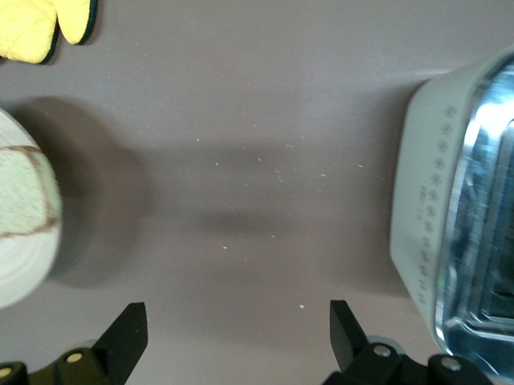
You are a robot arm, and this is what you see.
**Where does the bread lie, in cm, relative to the point between the gripper's closed fingertips? Use camera axes x right, y down, z forward.**
[-26.8, -6.4, 21.0]

